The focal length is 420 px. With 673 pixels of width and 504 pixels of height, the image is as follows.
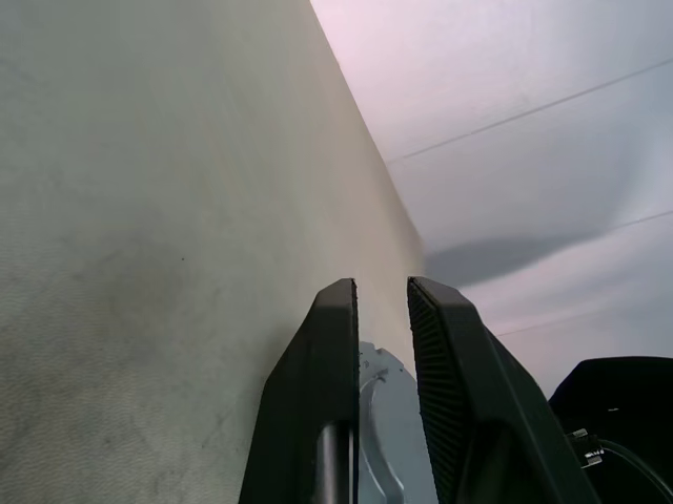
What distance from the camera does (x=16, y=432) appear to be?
7.6 centimetres

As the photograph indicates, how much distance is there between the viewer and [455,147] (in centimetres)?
67.1

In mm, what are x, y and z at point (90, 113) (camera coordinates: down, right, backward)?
(-43, -74, -121)

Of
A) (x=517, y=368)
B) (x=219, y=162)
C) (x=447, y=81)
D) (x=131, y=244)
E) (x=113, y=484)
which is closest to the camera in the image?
(x=517, y=368)

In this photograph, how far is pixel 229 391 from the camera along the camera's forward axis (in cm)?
13.9

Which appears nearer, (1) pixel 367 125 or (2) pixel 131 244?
(2) pixel 131 244

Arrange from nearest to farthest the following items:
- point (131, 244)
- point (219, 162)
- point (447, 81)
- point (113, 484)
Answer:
point (113, 484) → point (131, 244) → point (219, 162) → point (447, 81)

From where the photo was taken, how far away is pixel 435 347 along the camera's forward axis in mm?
75

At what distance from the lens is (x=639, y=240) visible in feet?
2.618

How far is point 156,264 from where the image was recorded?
126mm

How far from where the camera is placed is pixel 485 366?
6.4cm

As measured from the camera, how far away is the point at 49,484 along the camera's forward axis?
0.078 metres

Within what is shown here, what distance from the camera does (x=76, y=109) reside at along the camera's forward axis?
0.382ft

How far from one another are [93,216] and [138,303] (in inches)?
1.05

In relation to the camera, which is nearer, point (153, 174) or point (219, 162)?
point (153, 174)

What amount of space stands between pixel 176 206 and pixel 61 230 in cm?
4.9

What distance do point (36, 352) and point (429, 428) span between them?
8.2cm

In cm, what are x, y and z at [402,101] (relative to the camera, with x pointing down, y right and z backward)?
(-23.0, 9.8, -60.7)

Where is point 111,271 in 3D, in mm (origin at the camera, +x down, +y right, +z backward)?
(4, -61, -109)

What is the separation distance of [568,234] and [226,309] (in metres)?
0.824

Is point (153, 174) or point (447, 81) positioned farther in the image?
point (447, 81)

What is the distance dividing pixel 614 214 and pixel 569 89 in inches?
12.51

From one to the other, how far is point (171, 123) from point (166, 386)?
10.2cm
